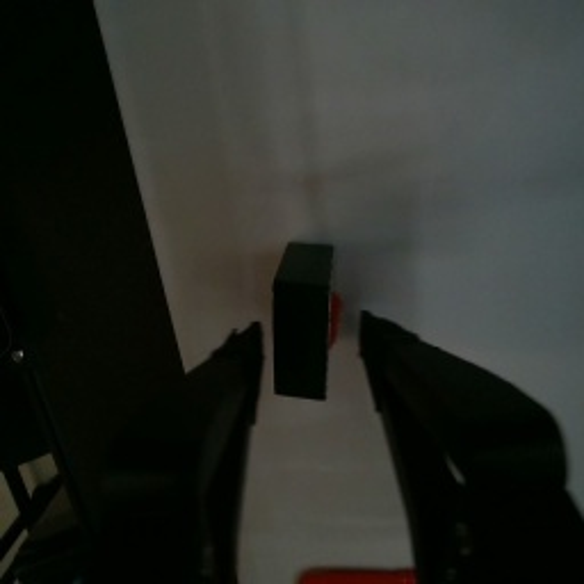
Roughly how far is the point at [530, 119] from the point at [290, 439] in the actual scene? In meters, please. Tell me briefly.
Just about 0.162 m.
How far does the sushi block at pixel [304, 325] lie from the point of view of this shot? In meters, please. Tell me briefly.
The depth is 0.142 m.
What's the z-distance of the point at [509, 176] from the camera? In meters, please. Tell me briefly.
About 0.147 m from the camera.
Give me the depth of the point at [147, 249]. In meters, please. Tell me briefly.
0.183 m or so.
